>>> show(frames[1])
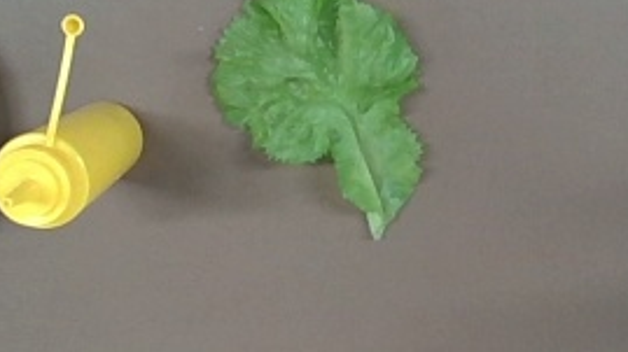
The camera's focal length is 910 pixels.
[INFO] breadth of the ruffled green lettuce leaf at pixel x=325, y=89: 0.144m
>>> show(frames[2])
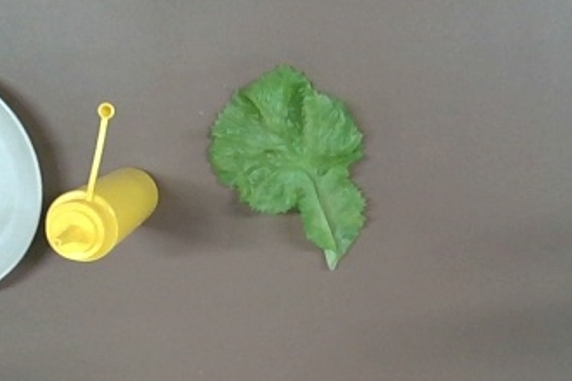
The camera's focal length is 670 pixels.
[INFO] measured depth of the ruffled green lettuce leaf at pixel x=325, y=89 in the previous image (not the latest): 0.553m
